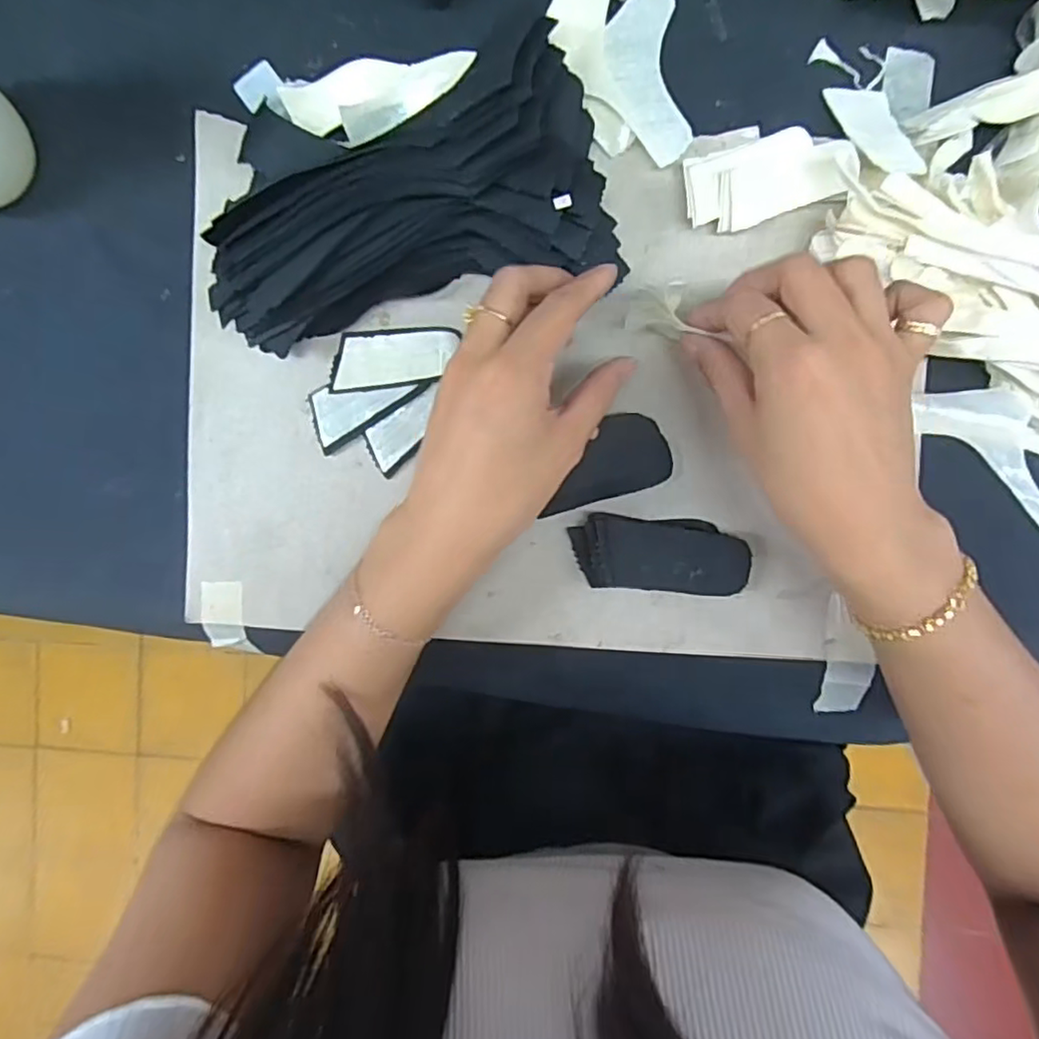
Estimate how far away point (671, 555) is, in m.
0.316
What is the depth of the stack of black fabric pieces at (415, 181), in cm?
30.4
